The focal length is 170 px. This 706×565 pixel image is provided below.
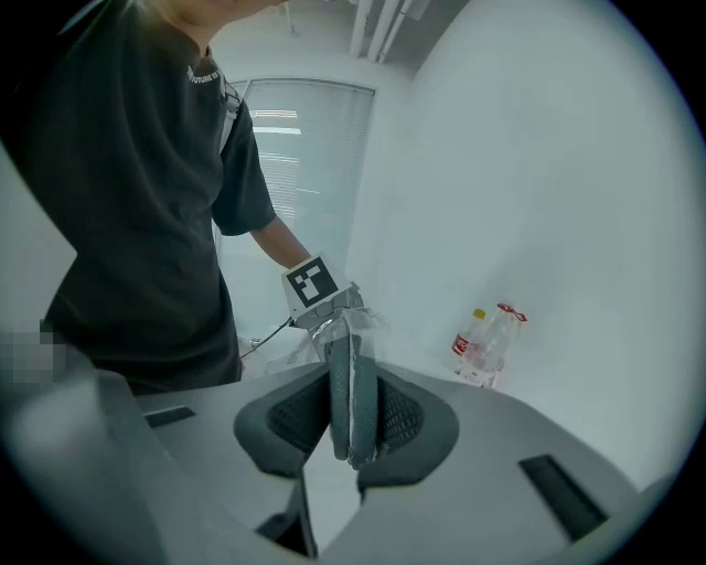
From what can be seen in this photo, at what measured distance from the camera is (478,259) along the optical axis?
40.0 centimetres

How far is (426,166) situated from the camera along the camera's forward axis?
26.19 inches

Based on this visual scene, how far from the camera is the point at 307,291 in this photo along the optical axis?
209 mm

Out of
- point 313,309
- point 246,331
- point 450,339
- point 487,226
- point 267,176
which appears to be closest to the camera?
point 313,309

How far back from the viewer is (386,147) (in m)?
1.039

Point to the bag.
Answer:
[332,326]

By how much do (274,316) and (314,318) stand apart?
57.78 inches

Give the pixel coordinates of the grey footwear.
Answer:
[351,387]

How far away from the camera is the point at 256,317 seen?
1498 mm

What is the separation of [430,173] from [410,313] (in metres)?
0.642

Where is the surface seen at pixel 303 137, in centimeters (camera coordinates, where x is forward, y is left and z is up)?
(107.2, 37.7, 114.8)

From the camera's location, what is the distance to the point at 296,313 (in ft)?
0.690

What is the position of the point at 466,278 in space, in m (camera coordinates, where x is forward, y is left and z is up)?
(0.441, -0.345, 0.004)

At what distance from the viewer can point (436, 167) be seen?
0.596m

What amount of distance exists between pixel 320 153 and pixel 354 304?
1.383 m

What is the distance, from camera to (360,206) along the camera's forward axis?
1225 millimetres

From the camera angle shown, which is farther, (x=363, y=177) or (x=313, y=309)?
(x=363, y=177)

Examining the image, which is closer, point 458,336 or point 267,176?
point 458,336

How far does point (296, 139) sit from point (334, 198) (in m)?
0.603
